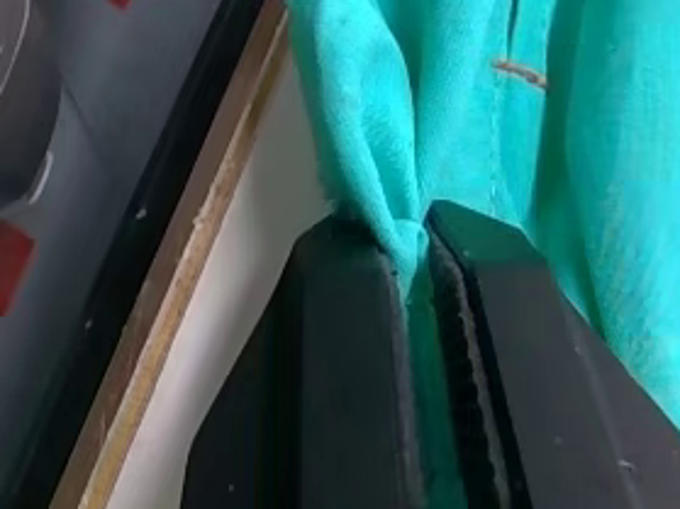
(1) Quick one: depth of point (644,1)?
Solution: 11.1 cm
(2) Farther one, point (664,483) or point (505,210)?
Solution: point (505,210)
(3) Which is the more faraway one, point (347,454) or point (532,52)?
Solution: point (532,52)
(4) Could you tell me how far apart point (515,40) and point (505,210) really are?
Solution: 2.0 cm
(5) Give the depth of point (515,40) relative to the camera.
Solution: 11.2 cm
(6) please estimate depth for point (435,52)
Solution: 9.5 cm
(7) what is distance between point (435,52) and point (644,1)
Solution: 3.2 cm
